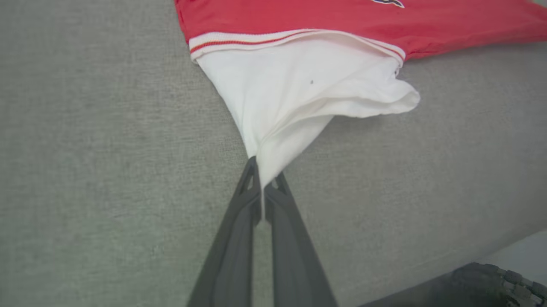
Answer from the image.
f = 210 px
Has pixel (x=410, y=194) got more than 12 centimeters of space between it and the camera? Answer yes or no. Yes.
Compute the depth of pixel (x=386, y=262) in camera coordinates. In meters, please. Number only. 0.140
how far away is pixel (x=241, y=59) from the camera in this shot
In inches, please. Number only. 6.1
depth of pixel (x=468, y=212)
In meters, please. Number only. 0.156
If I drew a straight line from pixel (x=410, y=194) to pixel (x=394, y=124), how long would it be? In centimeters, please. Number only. 5.4
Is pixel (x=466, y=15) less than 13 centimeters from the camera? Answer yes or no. No.
